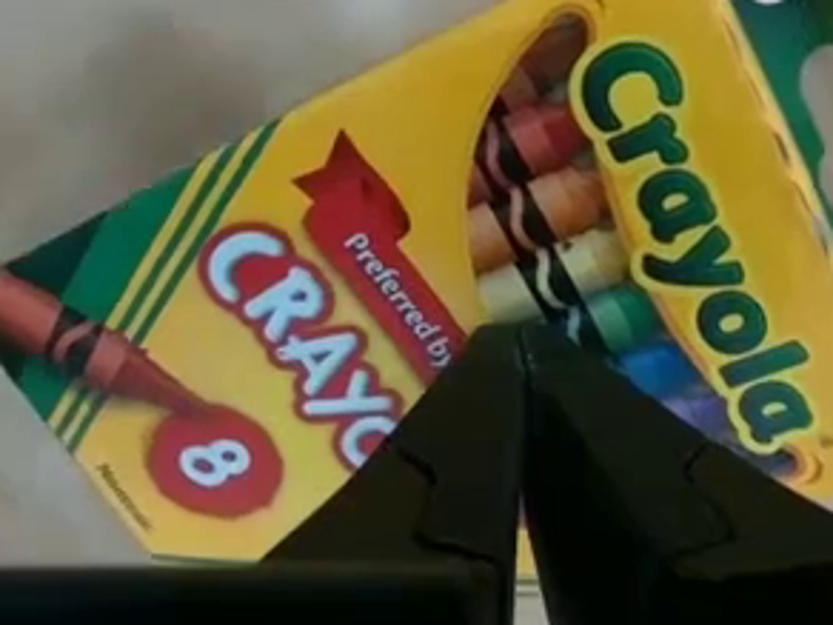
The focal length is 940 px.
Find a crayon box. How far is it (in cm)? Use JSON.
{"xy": [557, 175], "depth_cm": 9.8}
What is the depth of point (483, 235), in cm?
10.2
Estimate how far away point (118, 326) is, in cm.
11.2
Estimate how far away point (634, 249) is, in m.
0.099
